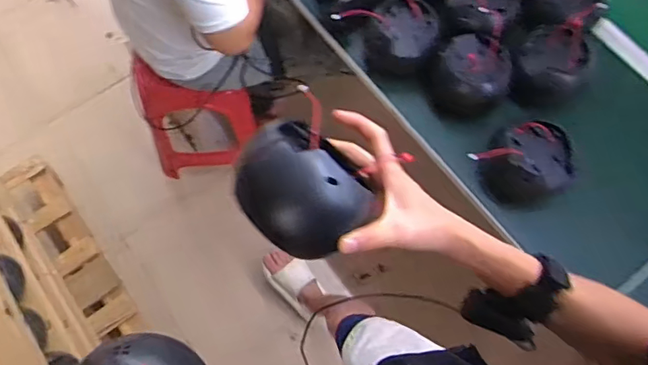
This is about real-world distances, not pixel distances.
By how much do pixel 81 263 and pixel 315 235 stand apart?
3.905 ft

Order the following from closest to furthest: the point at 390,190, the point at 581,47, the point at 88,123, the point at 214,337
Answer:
the point at 390,190
the point at 581,47
the point at 214,337
the point at 88,123

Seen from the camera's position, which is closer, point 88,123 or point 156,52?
point 156,52

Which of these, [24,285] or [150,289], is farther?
[150,289]

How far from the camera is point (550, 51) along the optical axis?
0.87 m

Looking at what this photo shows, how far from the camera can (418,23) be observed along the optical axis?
894 mm

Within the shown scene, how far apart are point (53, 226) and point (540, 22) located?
137.5 centimetres

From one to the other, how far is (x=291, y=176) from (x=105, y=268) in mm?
1179

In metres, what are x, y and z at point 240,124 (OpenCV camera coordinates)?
(-0.217, -0.150, 1.354)

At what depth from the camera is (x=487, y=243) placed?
0.49 m

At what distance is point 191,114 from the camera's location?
5.320 feet

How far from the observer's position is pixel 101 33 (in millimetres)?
1791

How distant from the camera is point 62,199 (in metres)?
1.52

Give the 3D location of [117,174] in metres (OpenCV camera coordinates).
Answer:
(-0.643, -0.025, 1.611)

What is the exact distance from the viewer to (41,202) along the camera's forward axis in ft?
4.88

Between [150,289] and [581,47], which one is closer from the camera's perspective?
[581,47]

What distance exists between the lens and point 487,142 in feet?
2.75

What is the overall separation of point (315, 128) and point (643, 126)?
2.512 feet

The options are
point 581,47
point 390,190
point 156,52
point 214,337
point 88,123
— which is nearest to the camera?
point 390,190

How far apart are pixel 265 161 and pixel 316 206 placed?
0.06 meters

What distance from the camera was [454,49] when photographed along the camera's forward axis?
0.87m

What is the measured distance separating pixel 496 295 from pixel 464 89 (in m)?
0.42

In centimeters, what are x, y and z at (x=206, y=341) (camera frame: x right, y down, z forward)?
(-32.7, 44.3, 144.3)
